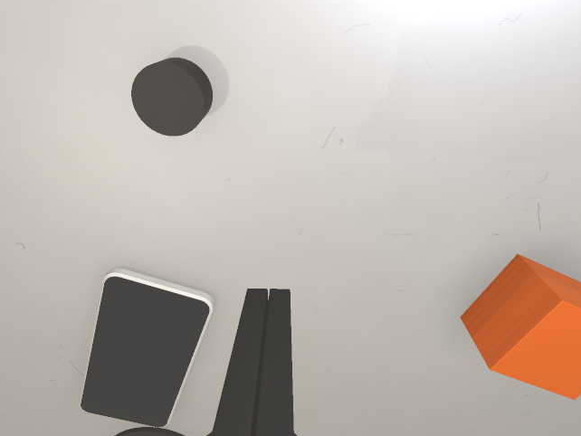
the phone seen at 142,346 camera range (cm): 28.0
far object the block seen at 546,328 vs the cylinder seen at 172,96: block
